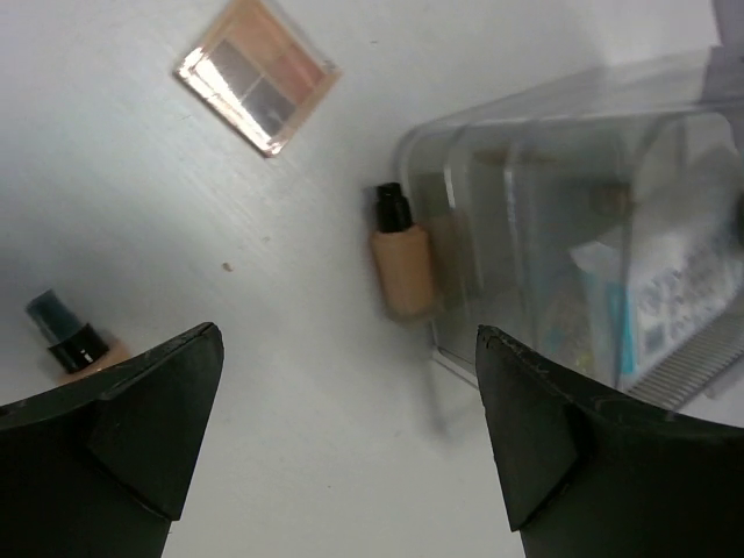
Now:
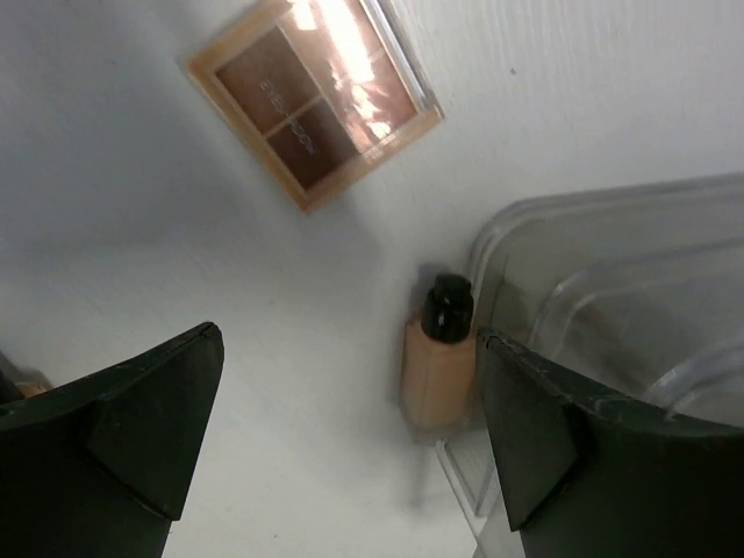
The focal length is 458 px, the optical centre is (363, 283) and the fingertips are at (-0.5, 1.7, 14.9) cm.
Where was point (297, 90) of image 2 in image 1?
[247, 74]
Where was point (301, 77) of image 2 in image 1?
[248, 65]
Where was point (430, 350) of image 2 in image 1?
[390, 240]
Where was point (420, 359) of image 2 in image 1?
[386, 255]
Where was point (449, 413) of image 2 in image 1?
[424, 293]
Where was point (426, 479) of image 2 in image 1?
[439, 395]
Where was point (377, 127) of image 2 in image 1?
[302, 88]
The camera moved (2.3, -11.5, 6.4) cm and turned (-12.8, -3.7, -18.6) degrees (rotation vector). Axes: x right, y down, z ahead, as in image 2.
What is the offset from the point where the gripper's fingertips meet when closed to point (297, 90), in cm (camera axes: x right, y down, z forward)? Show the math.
In image 1: (247, 74)
Lens distortion: small
With the camera's turn undone = (247, 74) rotated by (12.8, 3.7, 18.6) degrees = (363, -88)
Shift in y = -88 − 90 = -178 px
Pixels from centre = -88 − 283 = -371 px
Depth = (focal length × move down − pixels from centre × move ahead) / shift = (458 × (-11.5) − (-371) × 6.4) / (-178) = (-5267 − (-2374.4)) / (-178) = -2892.6 / (-178) = 16.3 cm
Right of the camera = (x − centre x) × depth / focal length = (297 − 363) × 16.3 / 458 = -2.3 cm
Down from the camera = (y − centre y) × depth / focal length = (90 − 283) × 16.3 / 458 = -6.9 cm
From the fingertips = (right, down, depth) − fingertips = (-2.3, -6.9, 16.3) − (-0.5, 1.7, 14.9) = (-1.8, -8.6, 1.4) cm
Between the fingers? no
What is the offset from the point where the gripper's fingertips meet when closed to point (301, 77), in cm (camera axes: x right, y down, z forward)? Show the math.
In image 1: (248, 65)
Lens distortion: small
With the camera's turn undone = (248, 65) rotated by (12.8, 3.7, 18.6) degrees = (367, -99)
Shift in y = -99 − 77 = -176 px
Pixels from centre = -99 − 283 = -382 px
Depth = (focal length × move down − pixels from centre × move ahead) / shift = (458 × (-11.5) − (-382) × 6.4) / (-176) = (-5267 − (-2444.8)) / (-176) = -2822.2 / (-176) = 16.0 cm
Right of the camera = (x − centre x) × depth / focal length = (301 − 363) × 16.0 / 458 = -2.2 cm
Down from the camera = (y − centre y) × depth / focal length = (77 − 283) × 16.0 / 458 = -7.2 cm
From the fingertips = (right, down, depth) − fingertips = (-2.2, -7.2, 16.0) − (-0.5, 1.7, 14.9) = (-1.7, -8.9, 1.1) cm
Between the fingers? no
